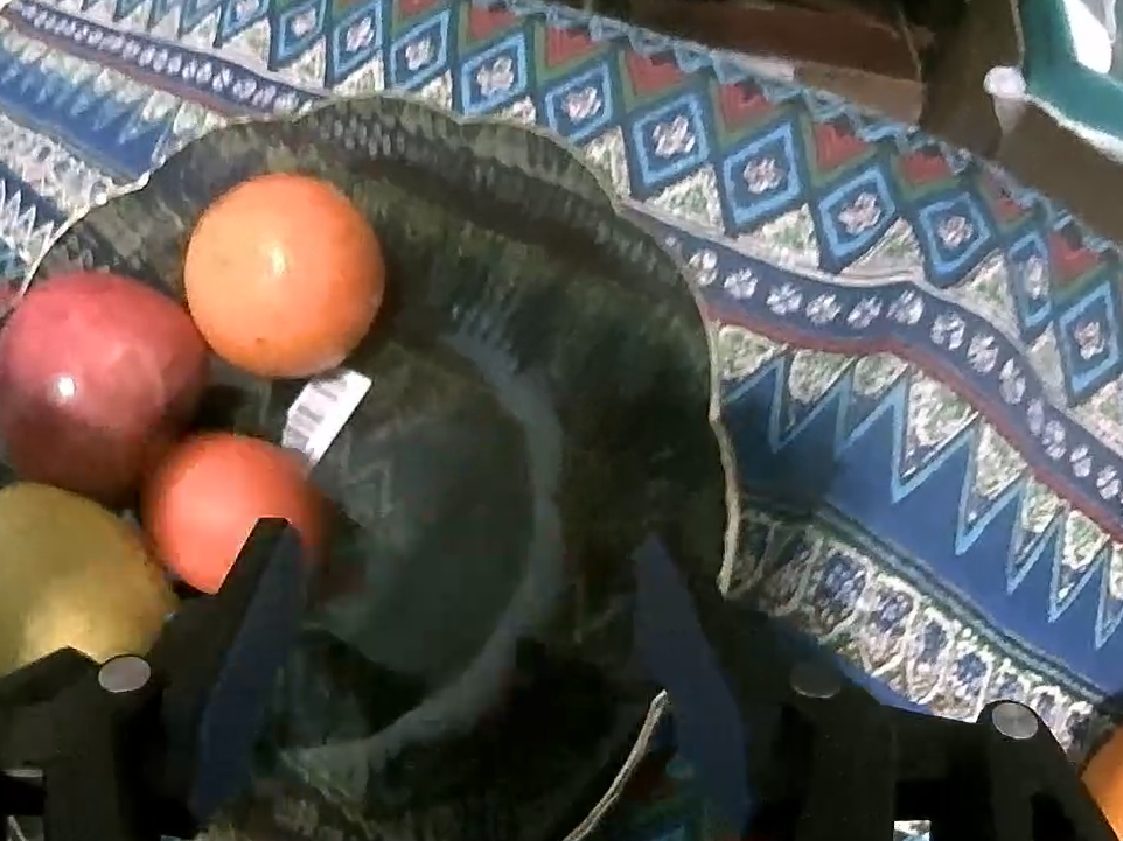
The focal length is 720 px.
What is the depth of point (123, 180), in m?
0.298
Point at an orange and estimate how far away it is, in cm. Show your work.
Location: (286, 274)
Edges: (284, 174), (284, 377)
Apparent span = 377 - 174 = 203 px
True span ~ 6.1 cm
Depth = focal length * true span / apparent span = 720 * 6.1 / 203 = 21.6 cm
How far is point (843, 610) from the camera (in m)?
0.147
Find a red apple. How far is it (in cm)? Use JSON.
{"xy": [98, 364], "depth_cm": 18.1}
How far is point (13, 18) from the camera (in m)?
0.368
